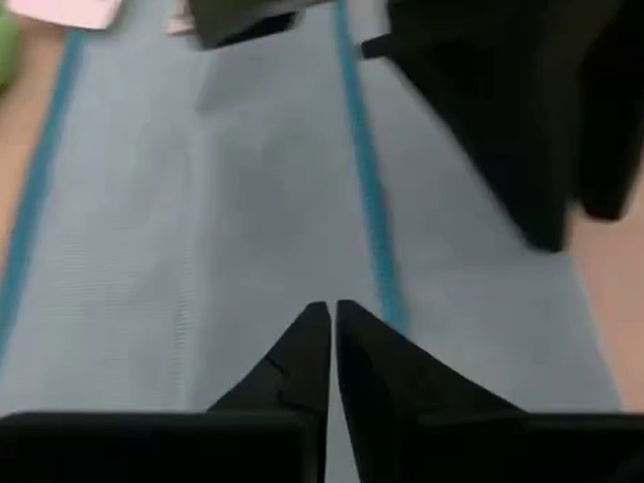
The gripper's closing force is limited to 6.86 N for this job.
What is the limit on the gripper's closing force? 6.86 N
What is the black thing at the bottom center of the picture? It looks like the pair of fingers of the robot's gripper.
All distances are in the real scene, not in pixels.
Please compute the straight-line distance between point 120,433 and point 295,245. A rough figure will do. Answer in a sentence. That's roughly 13 centimetres.
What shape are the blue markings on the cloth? Long, narrow stripes
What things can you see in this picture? A pale cloth with blue stripes on a tan surface, dark gripper parts, a blurry dark object, and bits of pink and green items at the top left.
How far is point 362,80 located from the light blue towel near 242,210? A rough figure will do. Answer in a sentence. It comes to 8 centimetres.
